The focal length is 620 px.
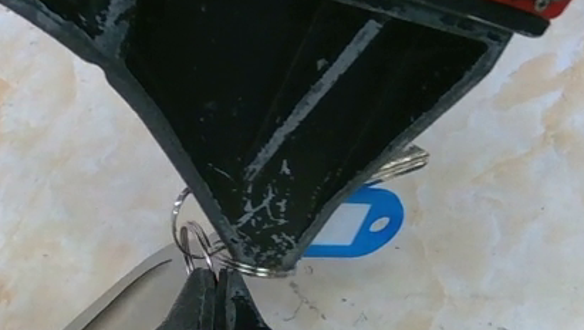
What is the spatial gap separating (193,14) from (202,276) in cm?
6.4

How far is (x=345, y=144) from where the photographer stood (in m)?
0.13

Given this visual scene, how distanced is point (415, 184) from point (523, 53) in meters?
0.07

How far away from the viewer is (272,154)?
12.1 cm

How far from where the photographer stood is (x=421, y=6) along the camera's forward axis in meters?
0.09

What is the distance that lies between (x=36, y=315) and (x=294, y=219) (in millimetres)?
133

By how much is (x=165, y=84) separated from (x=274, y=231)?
4.7cm

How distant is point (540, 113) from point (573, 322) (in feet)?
0.24

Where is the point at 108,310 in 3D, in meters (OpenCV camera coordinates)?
(-0.067, 0.053, 0.214)

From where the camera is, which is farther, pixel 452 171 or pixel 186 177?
pixel 452 171

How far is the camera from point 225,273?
141mm

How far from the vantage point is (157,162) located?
24.6 cm

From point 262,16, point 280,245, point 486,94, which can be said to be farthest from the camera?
point 486,94

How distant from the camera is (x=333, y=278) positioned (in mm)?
205

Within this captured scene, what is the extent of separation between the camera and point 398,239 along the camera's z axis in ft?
0.68

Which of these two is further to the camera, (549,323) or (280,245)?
(549,323)

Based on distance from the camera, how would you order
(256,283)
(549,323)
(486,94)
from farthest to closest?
(486,94) → (256,283) → (549,323)

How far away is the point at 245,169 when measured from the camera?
0.12 metres

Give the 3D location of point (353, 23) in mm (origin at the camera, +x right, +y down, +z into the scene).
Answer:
(9, -22, 99)

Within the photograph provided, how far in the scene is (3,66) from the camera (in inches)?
11.79

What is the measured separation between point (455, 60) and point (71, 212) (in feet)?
0.59

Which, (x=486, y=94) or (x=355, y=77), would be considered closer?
(x=355, y=77)

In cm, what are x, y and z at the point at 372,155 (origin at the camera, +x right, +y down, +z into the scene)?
(1.5, -0.2, 12.5)
